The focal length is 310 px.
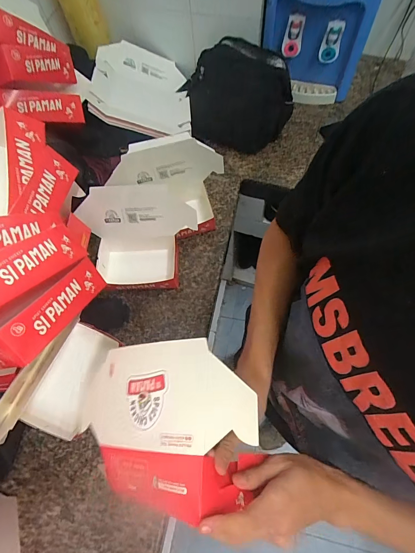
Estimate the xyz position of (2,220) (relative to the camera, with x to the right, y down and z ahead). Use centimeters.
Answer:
(-26.9, -7.3, 41.1)

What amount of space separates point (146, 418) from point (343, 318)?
0.25 metres

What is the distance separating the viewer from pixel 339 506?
34.1 cm

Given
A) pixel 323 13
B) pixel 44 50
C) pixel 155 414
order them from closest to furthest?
pixel 155 414
pixel 44 50
pixel 323 13

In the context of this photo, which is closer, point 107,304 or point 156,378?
point 156,378

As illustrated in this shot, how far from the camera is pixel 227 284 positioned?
159.7 cm

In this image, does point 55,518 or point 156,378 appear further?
point 55,518

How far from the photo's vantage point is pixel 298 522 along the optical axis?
0.32 m

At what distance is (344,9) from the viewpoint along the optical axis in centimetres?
70.3

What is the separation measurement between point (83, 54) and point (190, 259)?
2.256 feet

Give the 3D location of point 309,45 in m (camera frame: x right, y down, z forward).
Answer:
(0.268, -0.610, 0.827)

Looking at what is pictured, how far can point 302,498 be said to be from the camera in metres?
0.33

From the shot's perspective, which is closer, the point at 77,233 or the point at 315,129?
the point at 77,233

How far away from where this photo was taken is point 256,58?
0.78 metres

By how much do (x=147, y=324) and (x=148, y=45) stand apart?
3.294 ft

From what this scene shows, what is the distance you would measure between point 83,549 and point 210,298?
0.52 metres

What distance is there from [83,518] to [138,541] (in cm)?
10.9

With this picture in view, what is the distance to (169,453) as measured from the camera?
0.34m

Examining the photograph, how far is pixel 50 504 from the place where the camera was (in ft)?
1.93

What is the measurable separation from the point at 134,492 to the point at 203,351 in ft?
0.60

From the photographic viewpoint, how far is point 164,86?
968mm

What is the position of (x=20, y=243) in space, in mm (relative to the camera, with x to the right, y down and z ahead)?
(-251, -45, 423)

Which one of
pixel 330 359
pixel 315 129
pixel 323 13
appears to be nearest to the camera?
pixel 330 359
